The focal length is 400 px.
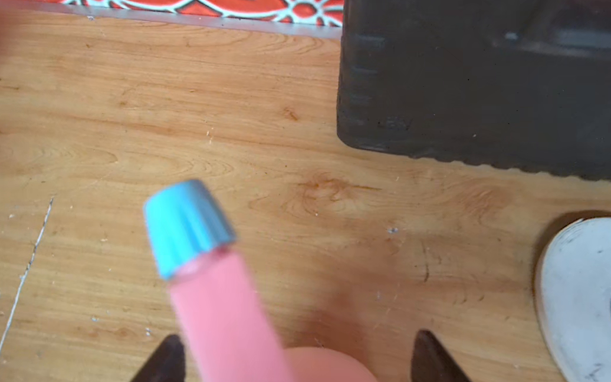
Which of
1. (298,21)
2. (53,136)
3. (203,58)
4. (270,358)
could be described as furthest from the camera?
(298,21)

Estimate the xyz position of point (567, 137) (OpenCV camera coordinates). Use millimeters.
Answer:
(160, -32, 243)

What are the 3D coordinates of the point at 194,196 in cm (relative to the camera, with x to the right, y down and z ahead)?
(-2.2, 0.0, 8.0)

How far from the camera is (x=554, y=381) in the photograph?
25.0 centimetres

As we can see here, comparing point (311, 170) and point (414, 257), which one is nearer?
point (414, 257)

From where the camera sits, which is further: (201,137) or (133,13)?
(133,13)

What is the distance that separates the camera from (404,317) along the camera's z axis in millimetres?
265

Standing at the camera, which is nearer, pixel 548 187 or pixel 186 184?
pixel 186 184

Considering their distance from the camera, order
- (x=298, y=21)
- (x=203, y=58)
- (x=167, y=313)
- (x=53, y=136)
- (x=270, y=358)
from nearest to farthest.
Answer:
(x=270, y=358) → (x=167, y=313) → (x=53, y=136) → (x=203, y=58) → (x=298, y=21)

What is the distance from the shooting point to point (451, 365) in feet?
0.285

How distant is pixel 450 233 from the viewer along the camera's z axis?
287 millimetres

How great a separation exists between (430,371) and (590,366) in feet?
0.697

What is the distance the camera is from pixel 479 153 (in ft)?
0.921

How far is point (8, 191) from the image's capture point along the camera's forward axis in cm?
30.4

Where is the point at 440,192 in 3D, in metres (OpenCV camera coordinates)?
(0.100, -0.001, 0.299)

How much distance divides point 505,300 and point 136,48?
362 mm

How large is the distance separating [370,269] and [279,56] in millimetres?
197

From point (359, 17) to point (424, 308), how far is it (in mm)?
178

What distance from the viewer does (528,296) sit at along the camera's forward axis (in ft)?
0.883

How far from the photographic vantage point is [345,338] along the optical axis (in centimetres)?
26.0

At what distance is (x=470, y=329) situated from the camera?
0.857 feet

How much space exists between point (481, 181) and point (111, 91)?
1.042ft

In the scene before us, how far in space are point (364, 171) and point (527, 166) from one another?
11.6cm
